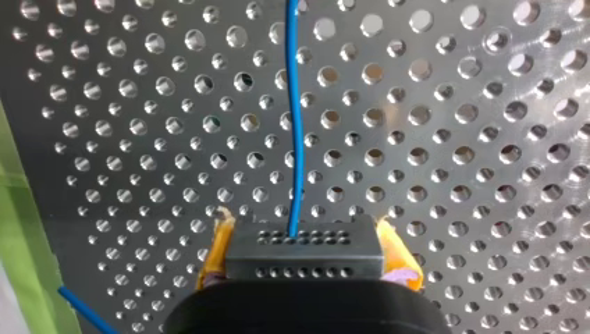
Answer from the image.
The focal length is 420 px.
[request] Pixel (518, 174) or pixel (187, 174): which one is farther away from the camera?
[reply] Pixel (187, 174).
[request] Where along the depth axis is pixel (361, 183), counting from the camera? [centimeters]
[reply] 21.1 cm.
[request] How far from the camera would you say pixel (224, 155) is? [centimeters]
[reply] 21.7 cm.
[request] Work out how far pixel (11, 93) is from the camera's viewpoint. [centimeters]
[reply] 22.2 cm.
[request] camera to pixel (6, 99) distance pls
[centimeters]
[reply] 22.3 cm.
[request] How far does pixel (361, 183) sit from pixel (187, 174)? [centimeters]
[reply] 9.3 cm.
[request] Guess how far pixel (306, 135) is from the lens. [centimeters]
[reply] 20.5 cm.
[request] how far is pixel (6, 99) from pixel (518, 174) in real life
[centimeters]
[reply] 26.3 cm.
